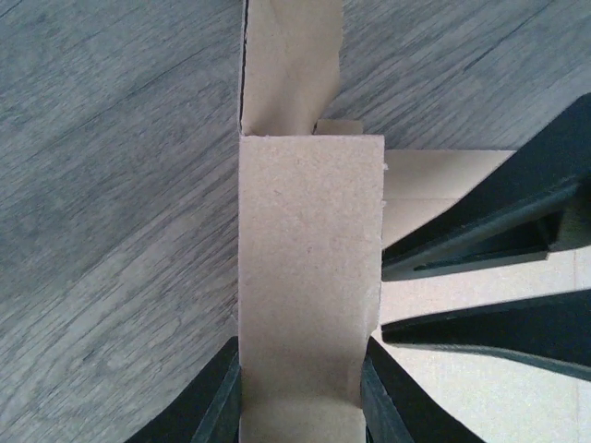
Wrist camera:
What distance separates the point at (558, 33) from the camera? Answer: About 219 mm.
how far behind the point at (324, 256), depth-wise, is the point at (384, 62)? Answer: Around 137 mm, I think.
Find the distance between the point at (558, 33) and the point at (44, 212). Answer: I get 320 mm.
